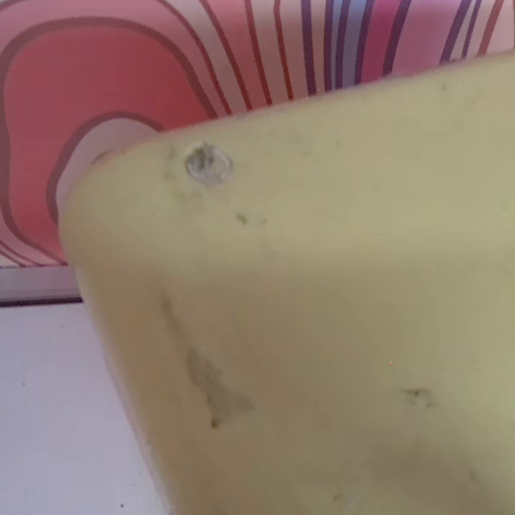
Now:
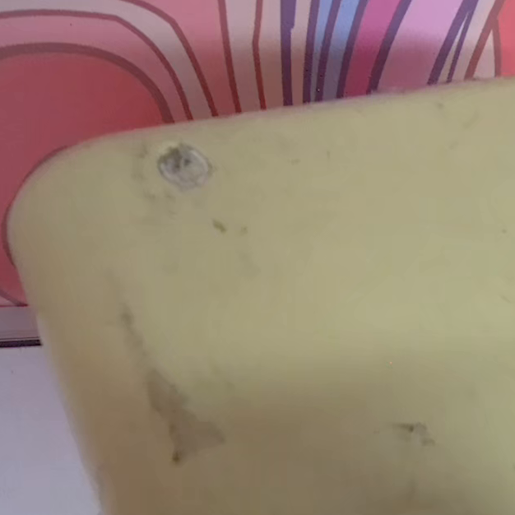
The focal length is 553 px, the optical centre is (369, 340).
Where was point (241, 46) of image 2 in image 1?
[263, 14]
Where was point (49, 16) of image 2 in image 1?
out of view
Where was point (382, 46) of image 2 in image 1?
[400, 8]
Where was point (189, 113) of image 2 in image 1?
[216, 82]
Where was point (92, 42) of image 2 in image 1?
[123, 15]
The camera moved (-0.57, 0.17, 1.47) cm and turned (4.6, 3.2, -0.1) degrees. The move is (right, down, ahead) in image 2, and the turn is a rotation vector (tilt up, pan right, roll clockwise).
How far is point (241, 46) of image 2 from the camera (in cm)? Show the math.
Same point in image 1: (263, 14)
Lens distortion: small, but non-square pixels can throw off triangulation
Estimated depth ≈ 23.3 cm
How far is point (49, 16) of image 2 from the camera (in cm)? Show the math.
Same point in image 1: out of view, so can't triangulate
Estimated depth ≈ 20.4 cm
